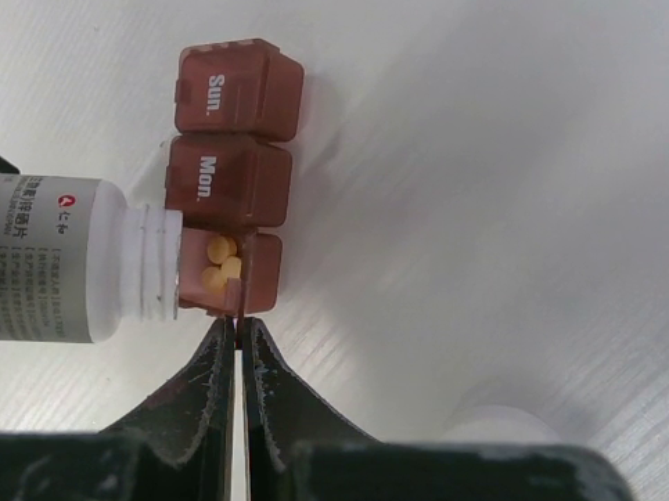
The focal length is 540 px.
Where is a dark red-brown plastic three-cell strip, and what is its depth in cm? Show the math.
Position in the image: (237, 94)
Edges: (212, 313), (245, 41)
Apparent size = sqrt((245 - 212)**2 + (313 - 41)**2) = 274 px
True size ~ 8.6 cm
Distance = focal length * true size / apparent size = 540 * 8.6 / 274 = 16.9 cm
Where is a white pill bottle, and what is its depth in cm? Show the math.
Position in the image: (22, 256)
Edges: (39, 340), (47, 176)
Apparent size = sqrt((47 - 39)**2 + (340 - 176)**2) = 164 px
True size ~ 4.6 cm
Distance = focal length * true size / apparent size = 540 * 4.6 / 164 = 15.1 cm
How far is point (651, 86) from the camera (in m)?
0.140
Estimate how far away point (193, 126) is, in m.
0.175
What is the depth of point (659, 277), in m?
0.140
